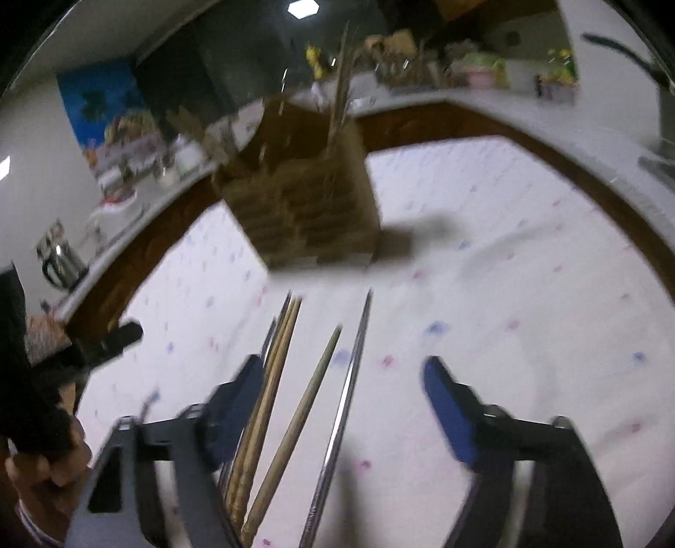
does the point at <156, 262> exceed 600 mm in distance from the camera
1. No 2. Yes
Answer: 2
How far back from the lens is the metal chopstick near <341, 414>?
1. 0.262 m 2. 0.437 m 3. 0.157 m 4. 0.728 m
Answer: 3
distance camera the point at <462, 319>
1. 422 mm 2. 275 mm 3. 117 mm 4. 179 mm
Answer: 4
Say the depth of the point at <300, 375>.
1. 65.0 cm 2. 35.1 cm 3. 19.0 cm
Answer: 3
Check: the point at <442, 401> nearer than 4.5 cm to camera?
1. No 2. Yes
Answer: 1
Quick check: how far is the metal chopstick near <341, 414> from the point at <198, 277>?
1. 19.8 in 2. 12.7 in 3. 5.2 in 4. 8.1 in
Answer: 2
